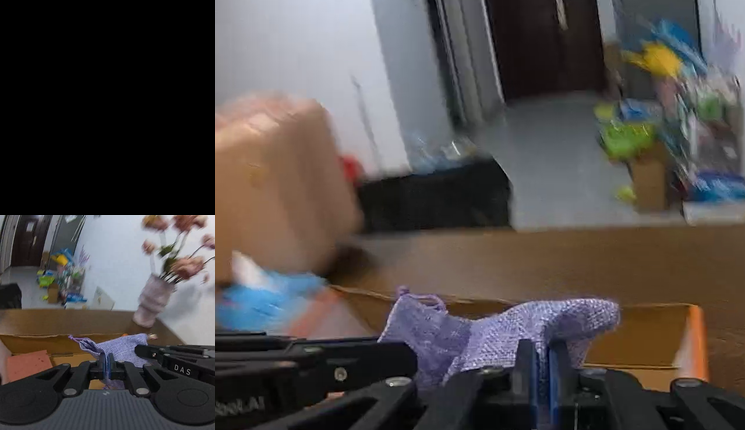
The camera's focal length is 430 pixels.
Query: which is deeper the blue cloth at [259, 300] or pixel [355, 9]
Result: pixel [355, 9]
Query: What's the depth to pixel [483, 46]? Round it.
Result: 428 cm
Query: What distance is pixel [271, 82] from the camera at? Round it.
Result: 285 cm
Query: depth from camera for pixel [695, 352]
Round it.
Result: 23 cm
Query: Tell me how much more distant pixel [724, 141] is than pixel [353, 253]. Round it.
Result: 106 cm
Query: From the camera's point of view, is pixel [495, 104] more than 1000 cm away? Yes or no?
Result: no
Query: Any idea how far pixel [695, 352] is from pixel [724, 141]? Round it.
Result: 178 cm
